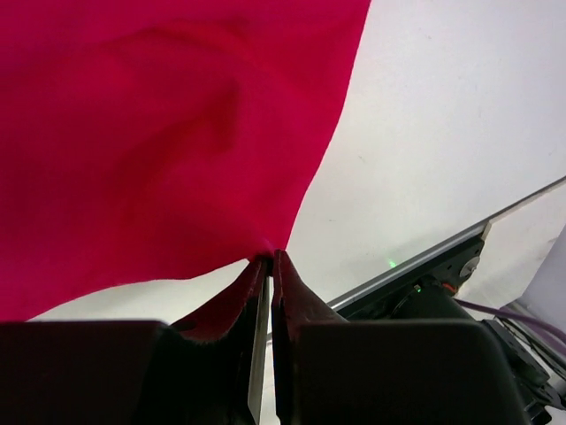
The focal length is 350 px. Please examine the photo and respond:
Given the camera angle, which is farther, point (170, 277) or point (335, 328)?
point (170, 277)

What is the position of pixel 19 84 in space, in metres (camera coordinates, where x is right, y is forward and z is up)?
(-0.088, 0.115, 0.043)

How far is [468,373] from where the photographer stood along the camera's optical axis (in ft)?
0.10

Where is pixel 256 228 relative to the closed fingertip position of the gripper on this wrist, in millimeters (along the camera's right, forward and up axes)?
(-11, 49, 11)

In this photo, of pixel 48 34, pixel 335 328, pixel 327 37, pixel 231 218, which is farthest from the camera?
pixel 231 218

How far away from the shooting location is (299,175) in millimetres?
194

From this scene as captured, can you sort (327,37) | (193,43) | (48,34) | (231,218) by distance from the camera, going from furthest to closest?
(231,218), (327,37), (193,43), (48,34)

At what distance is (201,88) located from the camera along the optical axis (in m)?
0.14

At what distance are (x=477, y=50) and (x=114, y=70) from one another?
0.669 feet

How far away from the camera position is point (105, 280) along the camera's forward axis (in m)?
0.17

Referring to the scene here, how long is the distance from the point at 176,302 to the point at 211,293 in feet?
0.41

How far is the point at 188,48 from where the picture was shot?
0.13 m

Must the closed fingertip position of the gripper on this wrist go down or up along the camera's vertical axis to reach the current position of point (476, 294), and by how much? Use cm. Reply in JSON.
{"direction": "down", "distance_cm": 8.7}

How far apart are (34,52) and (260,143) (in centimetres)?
9.2

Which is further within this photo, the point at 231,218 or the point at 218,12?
the point at 231,218

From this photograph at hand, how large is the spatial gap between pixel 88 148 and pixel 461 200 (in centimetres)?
29.0

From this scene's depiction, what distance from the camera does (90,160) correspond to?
0.14m

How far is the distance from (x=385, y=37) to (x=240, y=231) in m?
0.12

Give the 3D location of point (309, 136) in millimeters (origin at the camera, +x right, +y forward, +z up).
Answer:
(13, 182, 41)

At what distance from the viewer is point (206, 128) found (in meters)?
0.16

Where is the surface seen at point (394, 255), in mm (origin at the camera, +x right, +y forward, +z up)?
(97, 308, -36)

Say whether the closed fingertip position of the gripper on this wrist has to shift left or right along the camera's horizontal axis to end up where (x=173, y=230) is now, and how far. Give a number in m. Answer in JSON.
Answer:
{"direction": "left", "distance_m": 0.050}

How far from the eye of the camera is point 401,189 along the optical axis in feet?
0.84

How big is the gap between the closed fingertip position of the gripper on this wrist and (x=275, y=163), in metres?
0.06

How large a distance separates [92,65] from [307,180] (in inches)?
4.58

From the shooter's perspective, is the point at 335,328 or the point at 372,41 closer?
the point at 335,328

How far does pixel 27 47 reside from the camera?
11.0 cm
